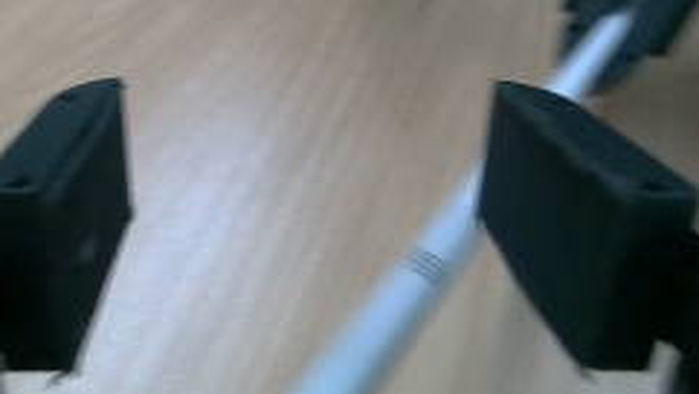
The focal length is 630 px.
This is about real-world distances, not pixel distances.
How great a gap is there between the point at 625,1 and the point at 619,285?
5.43 inches

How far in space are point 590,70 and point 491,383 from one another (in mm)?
110

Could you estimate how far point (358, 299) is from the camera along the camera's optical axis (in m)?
0.233

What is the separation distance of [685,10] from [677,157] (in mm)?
132

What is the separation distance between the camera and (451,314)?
239 millimetres

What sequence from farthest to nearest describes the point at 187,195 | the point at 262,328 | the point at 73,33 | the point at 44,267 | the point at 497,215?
the point at 73,33 → the point at 187,195 → the point at 262,328 → the point at 497,215 → the point at 44,267

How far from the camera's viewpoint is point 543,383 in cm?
23.2

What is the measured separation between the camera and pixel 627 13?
0.189 m

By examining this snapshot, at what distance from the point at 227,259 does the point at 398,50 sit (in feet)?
0.464

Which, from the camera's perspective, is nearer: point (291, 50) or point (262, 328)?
point (262, 328)

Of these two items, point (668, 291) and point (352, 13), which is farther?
point (352, 13)

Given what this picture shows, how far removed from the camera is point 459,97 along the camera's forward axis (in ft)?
0.986

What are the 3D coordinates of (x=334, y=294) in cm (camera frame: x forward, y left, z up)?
(23.2, 0.6, -3.5)

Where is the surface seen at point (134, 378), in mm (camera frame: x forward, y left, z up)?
(201, 69, -58)

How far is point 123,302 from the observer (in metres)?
0.213

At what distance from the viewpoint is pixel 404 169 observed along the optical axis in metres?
0.270

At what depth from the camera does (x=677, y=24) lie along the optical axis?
0.191 m

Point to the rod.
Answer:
(407, 302)
